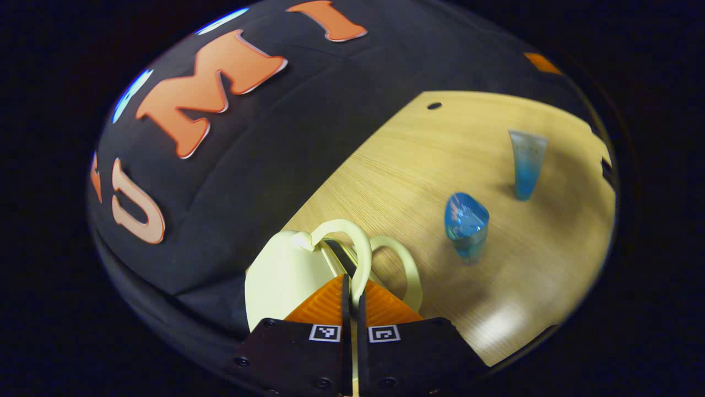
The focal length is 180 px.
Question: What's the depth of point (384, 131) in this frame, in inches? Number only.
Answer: 22.2

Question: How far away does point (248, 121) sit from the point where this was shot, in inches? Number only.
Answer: 13.8

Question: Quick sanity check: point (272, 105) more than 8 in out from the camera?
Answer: yes

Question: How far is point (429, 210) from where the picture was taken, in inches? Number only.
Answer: 12.4

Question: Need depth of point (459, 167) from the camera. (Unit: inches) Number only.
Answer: 12.7

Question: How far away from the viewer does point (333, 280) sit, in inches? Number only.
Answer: 4.9

